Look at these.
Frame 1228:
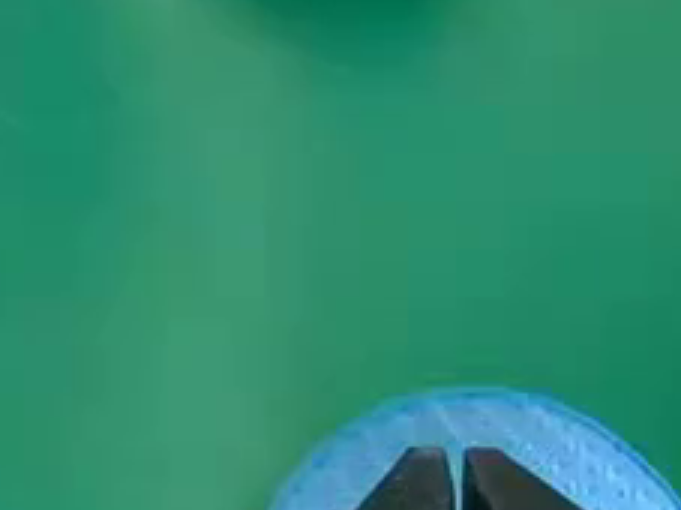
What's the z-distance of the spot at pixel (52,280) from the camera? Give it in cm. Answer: Close to 28.3 centimetres.
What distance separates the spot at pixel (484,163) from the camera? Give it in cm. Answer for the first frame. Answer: The spot at pixel (484,163) sits about 33.6 centimetres away.
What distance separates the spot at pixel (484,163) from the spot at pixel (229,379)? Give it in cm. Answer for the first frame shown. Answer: I'd say 11.9 centimetres.
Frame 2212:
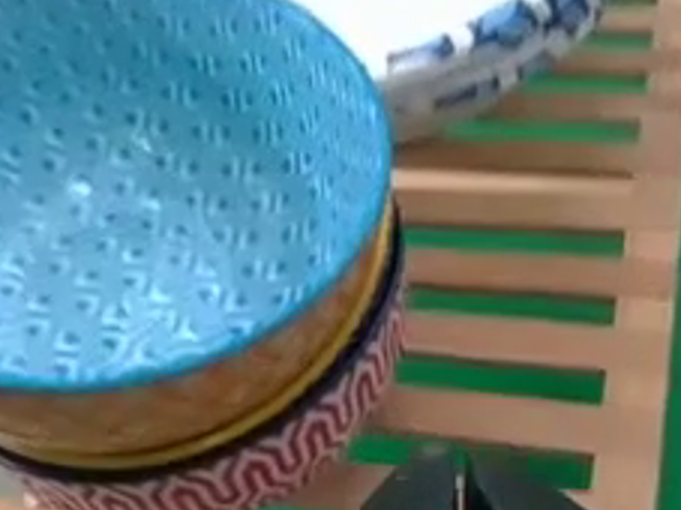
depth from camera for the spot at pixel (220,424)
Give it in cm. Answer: That's 19.1 centimetres.
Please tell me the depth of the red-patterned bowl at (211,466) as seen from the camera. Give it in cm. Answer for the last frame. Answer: It's about 19.6 centimetres away.
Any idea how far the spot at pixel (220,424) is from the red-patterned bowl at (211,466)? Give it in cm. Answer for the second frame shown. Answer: It comes to 1.1 centimetres.
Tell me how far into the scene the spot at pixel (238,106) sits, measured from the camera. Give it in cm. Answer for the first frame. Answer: The depth is 32.1 centimetres.
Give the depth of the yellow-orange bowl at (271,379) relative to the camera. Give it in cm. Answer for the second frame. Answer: It's roughly 18.7 centimetres from the lens.
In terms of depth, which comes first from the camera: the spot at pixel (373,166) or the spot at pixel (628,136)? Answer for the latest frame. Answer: That would be the spot at pixel (373,166).
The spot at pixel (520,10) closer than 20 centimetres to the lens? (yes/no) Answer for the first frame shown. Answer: No.
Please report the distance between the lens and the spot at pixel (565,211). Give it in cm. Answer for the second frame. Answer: That's 30.6 centimetres.
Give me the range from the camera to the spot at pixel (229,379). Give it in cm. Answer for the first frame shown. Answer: Depth: 28.3 centimetres.
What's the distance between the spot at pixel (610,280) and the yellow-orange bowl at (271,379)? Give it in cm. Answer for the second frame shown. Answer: approx 13.6 centimetres
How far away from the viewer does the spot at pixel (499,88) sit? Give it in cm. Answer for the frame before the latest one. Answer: 35.1 centimetres from the camera.
